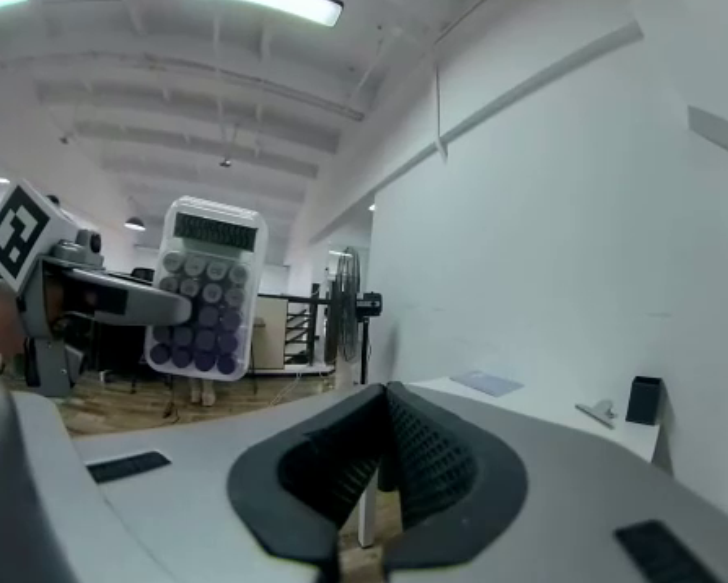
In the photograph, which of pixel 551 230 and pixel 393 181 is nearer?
pixel 551 230

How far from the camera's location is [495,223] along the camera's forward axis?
1106 millimetres

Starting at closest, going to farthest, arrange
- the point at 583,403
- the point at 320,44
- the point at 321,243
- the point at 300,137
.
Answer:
1. the point at 583,403
2. the point at 320,44
3. the point at 300,137
4. the point at 321,243

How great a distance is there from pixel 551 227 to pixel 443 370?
3.166 ft

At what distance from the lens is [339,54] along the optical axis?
6.586ft

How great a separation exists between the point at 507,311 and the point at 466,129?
1161mm

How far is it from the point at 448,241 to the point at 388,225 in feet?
2.79

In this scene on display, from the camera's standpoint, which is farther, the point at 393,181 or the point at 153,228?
the point at 153,228

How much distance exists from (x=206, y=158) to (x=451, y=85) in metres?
5.23

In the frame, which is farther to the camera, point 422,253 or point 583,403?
point 422,253

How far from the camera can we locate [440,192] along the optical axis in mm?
1515

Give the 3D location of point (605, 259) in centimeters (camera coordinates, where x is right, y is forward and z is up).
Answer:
(85.0, 64.1, 8.6)

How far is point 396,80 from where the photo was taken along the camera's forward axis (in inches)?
82.58

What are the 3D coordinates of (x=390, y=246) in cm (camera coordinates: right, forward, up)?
(22.5, 210.3, 38.8)

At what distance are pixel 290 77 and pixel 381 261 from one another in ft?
8.36

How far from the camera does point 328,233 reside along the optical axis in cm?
427.6

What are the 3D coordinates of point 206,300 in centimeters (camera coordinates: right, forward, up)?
(-12.5, 18.0, -1.0)

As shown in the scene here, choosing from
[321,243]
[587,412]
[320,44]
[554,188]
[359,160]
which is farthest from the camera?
[321,243]

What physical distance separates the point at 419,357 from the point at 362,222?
2365 mm

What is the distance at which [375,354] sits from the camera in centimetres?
218.6

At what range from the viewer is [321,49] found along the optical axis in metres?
1.96

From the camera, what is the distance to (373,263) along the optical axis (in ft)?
7.82

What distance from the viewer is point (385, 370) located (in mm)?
2018
